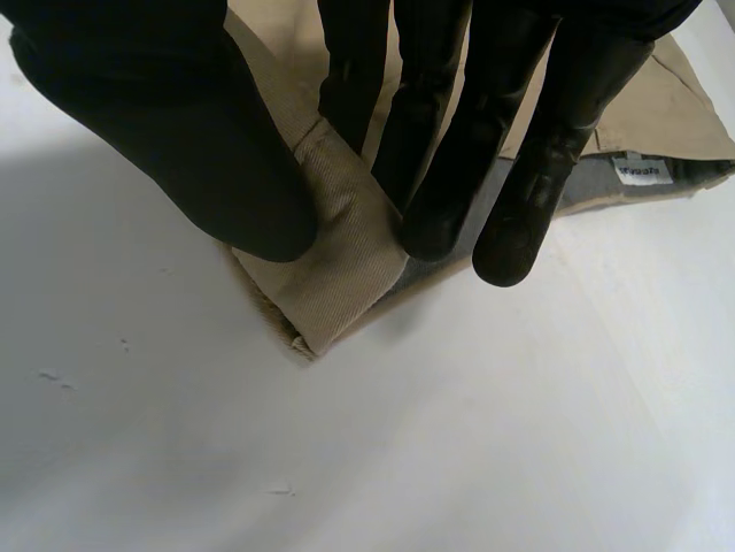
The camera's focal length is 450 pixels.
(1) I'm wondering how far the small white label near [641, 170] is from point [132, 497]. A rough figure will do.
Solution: 31 cm
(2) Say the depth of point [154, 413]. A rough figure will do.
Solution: 11 cm
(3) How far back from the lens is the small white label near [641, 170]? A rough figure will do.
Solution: 28 cm
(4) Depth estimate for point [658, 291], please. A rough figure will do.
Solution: 25 cm
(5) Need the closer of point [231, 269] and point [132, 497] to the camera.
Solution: Point [132, 497]
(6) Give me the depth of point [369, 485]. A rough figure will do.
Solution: 13 cm
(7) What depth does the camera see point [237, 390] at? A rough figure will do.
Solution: 12 cm
